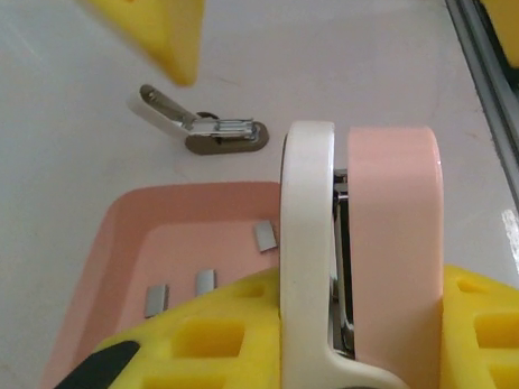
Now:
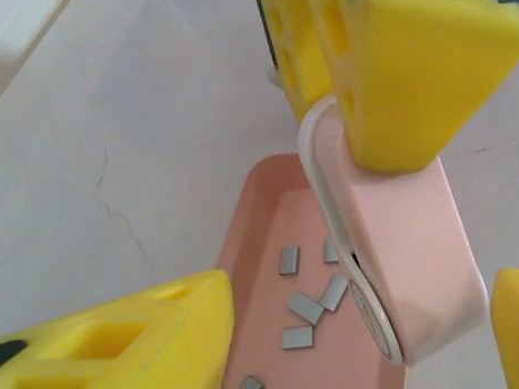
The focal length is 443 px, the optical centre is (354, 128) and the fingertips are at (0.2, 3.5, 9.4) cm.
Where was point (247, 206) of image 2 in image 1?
[104, 248]
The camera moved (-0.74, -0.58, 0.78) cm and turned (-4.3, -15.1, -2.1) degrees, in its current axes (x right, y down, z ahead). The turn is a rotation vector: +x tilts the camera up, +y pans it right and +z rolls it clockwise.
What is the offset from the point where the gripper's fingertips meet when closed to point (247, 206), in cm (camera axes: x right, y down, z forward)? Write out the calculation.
In image 1: (104, 248)
Lens distortion: small
Corrected for the turn = (104, 248) rotated by (4.3, 15.1, 2.1) degrees = (240, 196)
Disparity in y = 196 − 206 = -10 px
Pixels from centre = 196 − 128 = 68 px
Depth = (focal length × move down − pixels from centre × move ahead) / disparity = (443 × (-0.58) − 68 × 0.78) / (-10) = (-256.94 − 53.04) / (-10) = -309.98 / (-10) = 31.0 cm
Right of the camera = (x − centre x) × depth / focal length = (247 − 354) × 31.0 / 443 = -7.5 cm
Down from the camera = (y − centre y) × depth / focal length = (206 − 128) × 31.0 / 443 = 5.5 cm
From the fingertips = (right, down, depth) − fingertips = (-7.5, 5.5, 31.0) − (0.2, 3.5, 9.4) = (-7.7, 2.0, 21.6) cm
Between the fingers? no
